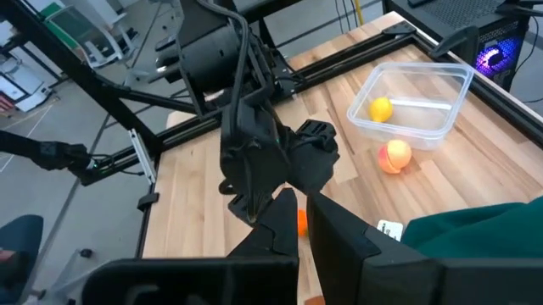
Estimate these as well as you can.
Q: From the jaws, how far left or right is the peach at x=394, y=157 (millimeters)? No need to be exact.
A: 193 mm right.
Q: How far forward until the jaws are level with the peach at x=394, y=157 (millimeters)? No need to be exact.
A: 320 mm.
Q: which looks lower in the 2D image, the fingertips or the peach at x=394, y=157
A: The fingertips.
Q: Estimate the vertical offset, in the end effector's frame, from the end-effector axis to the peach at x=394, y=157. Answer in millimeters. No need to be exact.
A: 105 mm down.
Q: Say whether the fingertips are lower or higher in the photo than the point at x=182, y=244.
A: Higher.
